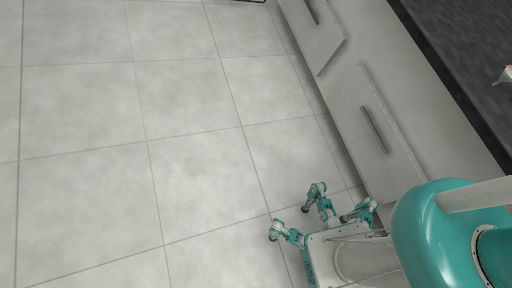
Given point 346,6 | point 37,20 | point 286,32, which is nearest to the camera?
point 346,6

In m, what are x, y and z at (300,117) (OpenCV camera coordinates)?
(0.308, -0.183, 1.666)

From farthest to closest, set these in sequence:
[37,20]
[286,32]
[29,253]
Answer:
1. [286,32]
2. [37,20]
3. [29,253]

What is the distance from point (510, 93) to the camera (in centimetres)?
88.4

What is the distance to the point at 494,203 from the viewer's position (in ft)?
1.61

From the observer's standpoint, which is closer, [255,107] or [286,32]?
[255,107]

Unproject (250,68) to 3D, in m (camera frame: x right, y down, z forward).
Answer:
(-0.039, -0.542, 1.728)

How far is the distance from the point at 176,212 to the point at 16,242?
0.63m

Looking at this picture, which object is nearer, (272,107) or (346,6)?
(346,6)

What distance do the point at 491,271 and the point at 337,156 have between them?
110.7 cm

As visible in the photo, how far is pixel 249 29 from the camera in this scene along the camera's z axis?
189.4cm

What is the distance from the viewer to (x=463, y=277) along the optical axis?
0.53 m

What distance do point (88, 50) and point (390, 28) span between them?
165.6 cm

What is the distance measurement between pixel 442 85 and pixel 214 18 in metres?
1.56

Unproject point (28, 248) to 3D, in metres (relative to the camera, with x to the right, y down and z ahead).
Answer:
(-0.938, 0.431, 0.993)

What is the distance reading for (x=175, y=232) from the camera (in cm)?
116.4

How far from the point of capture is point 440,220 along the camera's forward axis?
1.885 feet

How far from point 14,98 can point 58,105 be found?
0.19 m

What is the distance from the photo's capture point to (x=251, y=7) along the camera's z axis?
2011 millimetres

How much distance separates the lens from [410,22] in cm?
94.9

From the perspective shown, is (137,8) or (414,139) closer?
(414,139)

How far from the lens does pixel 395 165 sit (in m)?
1.17

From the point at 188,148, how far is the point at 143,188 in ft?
1.01
